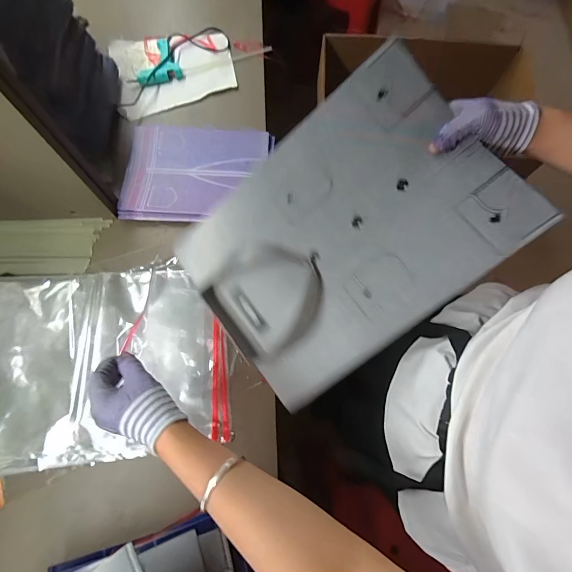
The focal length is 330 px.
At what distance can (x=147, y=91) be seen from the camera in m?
0.782

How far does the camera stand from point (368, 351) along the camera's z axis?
0.409m

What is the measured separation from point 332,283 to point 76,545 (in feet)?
1.790

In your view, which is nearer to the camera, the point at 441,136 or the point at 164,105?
the point at 441,136

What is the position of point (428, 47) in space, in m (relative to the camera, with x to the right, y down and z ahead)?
(0.446, -0.747, 1.022)

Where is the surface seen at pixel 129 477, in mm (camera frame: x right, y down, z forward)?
(-251, 309, 530)

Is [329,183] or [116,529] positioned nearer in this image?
[329,183]

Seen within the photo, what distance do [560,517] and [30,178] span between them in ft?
2.413

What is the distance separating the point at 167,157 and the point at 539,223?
0.675 m

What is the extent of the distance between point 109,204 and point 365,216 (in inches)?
19.16

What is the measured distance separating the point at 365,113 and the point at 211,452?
1.385 ft

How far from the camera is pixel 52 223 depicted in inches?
25.73

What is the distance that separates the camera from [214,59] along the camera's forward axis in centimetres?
81.2

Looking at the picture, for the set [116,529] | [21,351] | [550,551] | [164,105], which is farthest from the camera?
[164,105]

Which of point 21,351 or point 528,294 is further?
point 21,351

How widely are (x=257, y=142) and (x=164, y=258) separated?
32.0cm

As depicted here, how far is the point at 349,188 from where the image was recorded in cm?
41.6

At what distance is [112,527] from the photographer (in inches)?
19.91

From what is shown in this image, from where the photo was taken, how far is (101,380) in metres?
0.382

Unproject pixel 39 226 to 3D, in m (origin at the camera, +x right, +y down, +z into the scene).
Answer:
(-0.486, -0.117, 0.651)

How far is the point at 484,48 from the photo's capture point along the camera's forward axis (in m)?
1.013

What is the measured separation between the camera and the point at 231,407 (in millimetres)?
559

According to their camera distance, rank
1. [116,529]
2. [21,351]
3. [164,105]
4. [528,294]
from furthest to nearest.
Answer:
[164,105] > [21,351] > [116,529] > [528,294]
